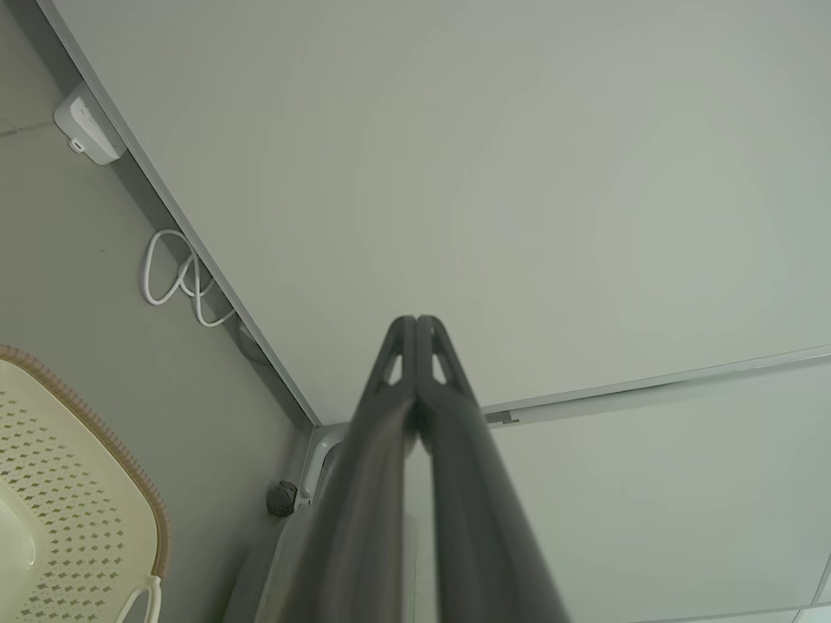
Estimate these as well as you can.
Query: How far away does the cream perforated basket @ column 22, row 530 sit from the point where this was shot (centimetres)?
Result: 41.5
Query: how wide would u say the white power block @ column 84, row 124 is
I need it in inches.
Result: 2.3
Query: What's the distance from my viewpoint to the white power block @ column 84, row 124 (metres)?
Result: 0.588
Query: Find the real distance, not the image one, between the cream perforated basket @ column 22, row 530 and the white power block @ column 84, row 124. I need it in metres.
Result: 0.528
